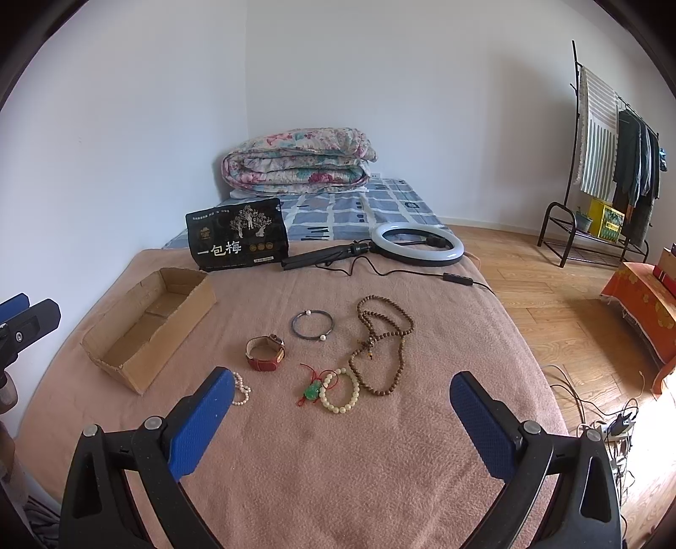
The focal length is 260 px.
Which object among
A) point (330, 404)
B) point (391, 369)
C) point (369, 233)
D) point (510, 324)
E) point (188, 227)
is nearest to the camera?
point (330, 404)

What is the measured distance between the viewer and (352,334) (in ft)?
1.327

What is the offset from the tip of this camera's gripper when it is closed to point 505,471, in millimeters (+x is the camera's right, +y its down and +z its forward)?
(50, 19, -75)

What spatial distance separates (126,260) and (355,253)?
0.697 m

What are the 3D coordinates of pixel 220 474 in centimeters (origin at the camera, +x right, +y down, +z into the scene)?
(-13.4, 20.3, 21.5)

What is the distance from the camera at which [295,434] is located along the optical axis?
0.267 m

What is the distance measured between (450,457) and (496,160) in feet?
6.258

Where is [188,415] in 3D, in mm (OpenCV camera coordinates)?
(-53, 42, 72)

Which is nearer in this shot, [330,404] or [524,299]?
[330,404]

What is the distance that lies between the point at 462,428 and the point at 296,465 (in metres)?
0.199

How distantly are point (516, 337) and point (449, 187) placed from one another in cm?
151.7

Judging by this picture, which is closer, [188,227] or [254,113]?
[188,227]

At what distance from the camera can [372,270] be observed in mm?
566

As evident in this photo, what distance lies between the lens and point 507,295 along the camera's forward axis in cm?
104.1

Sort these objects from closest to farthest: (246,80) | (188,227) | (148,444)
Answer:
(148,444) → (188,227) → (246,80)

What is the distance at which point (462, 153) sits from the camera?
143.2cm

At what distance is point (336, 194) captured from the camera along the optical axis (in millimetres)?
1167

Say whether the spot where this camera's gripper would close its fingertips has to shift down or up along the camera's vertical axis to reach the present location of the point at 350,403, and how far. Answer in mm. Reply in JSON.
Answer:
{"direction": "down", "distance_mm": 100}

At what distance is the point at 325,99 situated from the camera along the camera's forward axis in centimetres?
128.7

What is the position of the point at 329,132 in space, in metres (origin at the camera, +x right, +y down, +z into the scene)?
(-0.051, -0.737, 1.031)

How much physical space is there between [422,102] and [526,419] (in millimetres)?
1733

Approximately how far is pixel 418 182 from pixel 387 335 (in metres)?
1.521

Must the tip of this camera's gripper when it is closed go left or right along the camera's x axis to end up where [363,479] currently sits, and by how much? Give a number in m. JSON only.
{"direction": "right", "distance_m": 0.024}

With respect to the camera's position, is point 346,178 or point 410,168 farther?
point 410,168

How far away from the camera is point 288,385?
0.325 m

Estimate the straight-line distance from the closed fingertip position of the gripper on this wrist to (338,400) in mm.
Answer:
203

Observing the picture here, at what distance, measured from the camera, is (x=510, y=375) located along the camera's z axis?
31.6cm
